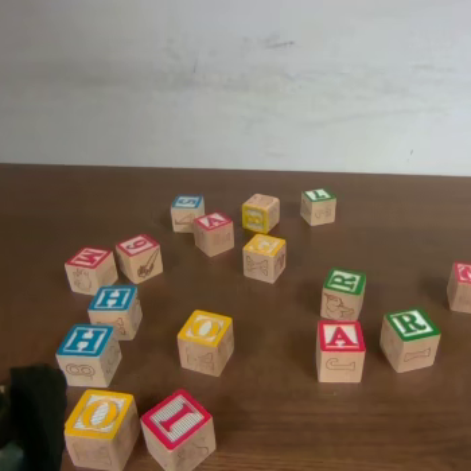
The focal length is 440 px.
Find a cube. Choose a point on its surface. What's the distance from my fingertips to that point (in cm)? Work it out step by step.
Where the fingertips would meet: at (276, 384), depth ≈ 9.5 cm
Cube: at (409, 338), depth ≈ 30.0 cm
Forward = object depth - fingertip depth = 30.0 - 9.5 = 20.5 cm
Right of the fingertips ≈ 9.0 cm
Down from the fingertips ≈ 4.1 cm
Straight-line distance = sqrt(forward^2 + right^2 + down^2) = sqrt(20.5^2 + 9.0^2 + 4.1^2) = 22.8 cm
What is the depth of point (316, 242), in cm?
46.1
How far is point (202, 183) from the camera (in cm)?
59.0
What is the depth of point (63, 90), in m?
0.595
